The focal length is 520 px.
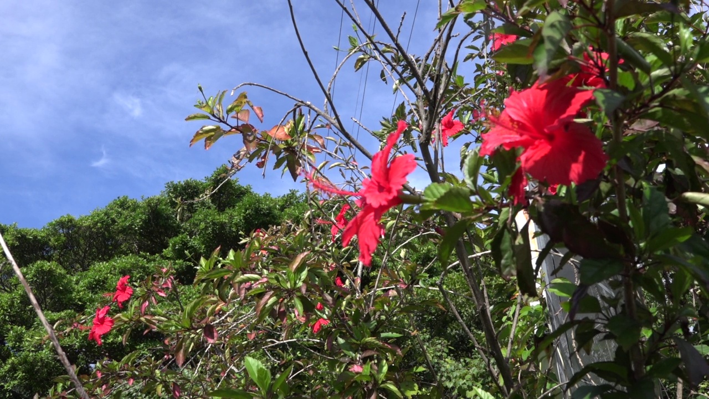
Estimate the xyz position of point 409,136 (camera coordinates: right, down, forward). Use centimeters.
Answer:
(20, -23, 190)

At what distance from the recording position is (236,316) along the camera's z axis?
6.54 ft

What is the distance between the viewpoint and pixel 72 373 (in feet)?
1.65

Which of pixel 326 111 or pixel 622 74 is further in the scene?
pixel 326 111

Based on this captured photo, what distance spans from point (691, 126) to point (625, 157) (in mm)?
90

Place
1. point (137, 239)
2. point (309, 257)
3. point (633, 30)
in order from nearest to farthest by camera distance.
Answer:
point (633, 30), point (309, 257), point (137, 239)

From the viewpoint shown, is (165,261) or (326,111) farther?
(165,261)

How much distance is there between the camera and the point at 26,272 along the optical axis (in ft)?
26.4

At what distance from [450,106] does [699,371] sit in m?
1.48

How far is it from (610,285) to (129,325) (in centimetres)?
200

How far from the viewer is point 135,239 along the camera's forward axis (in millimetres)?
10383

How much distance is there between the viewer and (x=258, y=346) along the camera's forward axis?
191cm

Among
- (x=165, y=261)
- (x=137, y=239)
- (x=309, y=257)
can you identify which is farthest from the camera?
(x=137, y=239)

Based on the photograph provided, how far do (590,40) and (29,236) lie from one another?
11.0 metres

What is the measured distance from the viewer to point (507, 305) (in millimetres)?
1729

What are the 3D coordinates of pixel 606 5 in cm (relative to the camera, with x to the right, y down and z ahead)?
(30, -23, 62)

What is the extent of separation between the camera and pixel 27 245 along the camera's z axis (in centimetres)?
976

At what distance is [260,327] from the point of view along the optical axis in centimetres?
209

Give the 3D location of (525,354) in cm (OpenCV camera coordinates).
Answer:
(58, 53, 176)

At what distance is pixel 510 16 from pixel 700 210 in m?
0.56

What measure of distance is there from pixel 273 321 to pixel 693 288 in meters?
1.31

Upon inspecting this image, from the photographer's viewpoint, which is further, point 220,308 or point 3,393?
point 3,393

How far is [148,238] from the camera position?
10.5 meters
